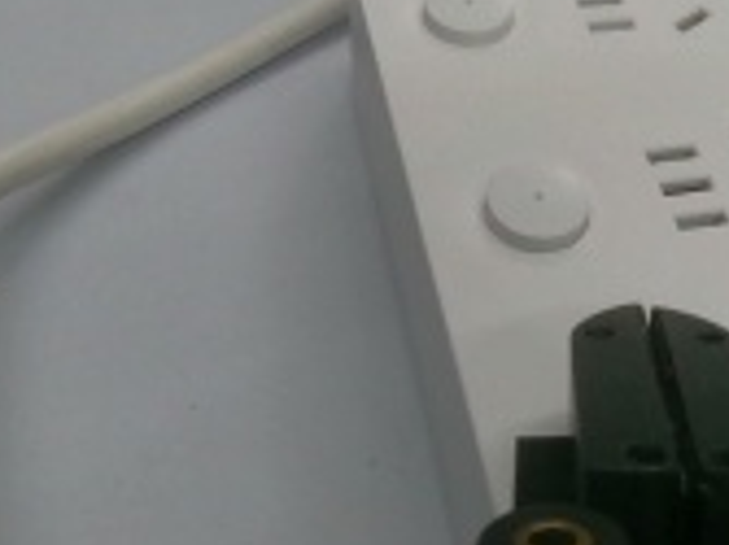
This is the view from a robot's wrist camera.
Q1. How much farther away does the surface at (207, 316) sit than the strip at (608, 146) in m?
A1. 0.023

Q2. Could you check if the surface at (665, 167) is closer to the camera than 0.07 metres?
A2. no

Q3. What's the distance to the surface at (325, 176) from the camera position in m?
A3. 0.176

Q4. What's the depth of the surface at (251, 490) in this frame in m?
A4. 0.140

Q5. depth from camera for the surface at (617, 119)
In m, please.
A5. 0.140

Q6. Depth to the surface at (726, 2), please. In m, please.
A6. 0.156

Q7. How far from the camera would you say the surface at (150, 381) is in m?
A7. 0.152

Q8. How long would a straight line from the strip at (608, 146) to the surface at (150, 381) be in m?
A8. 0.078

